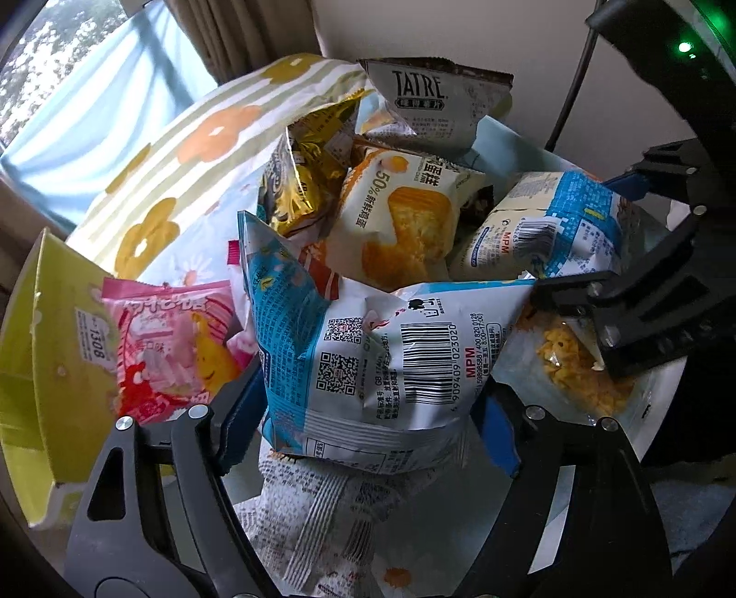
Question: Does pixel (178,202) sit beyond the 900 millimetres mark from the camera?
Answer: no

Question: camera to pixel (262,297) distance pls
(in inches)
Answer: Around 3.2 inches.

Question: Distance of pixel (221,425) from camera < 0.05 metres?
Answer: no

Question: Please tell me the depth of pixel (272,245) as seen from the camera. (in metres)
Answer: About 0.088 metres from the camera.

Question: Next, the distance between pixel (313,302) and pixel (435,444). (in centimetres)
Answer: About 6.4 centimetres.

